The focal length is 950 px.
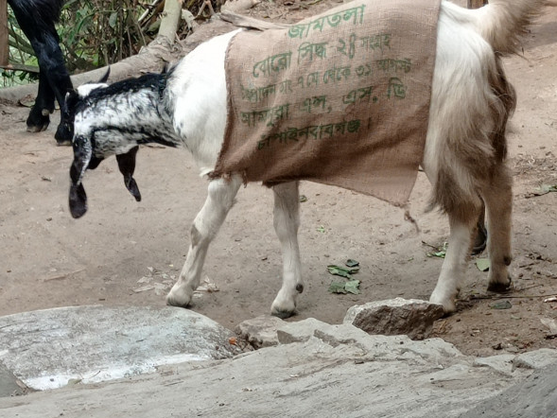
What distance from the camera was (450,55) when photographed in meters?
4.20

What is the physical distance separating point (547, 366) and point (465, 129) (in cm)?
179

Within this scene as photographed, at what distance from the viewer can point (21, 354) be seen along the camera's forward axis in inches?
172

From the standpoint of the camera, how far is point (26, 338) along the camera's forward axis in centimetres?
453

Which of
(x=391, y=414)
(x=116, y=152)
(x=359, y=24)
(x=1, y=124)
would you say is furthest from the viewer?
(x=1, y=124)

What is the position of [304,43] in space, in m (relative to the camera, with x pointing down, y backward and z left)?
(-0.74, -4.32, -0.12)

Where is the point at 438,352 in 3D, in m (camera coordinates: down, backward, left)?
(0.53, -3.54, -0.59)

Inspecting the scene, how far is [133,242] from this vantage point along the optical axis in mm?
5963

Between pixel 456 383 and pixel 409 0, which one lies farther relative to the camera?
pixel 409 0

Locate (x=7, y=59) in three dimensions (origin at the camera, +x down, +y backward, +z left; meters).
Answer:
(-1.09, -6.95, 1.98)

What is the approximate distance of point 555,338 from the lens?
4173 millimetres

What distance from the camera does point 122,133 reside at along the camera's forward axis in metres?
4.85

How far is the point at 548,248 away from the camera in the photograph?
5.34m

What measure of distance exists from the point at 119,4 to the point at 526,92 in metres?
5.25

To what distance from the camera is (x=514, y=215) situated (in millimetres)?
5704

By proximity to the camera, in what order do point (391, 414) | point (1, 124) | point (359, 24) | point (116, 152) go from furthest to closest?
point (1, 124) > point (116, 152) > point (359, 24) > point (391, 414)

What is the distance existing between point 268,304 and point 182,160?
206cm

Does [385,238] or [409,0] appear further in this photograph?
[385,238]

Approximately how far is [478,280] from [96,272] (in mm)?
2207

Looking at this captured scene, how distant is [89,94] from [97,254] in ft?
4.14

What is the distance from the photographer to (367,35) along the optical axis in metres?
4.20

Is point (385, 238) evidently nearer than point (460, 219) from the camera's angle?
No

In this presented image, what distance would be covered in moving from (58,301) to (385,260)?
1.88 m
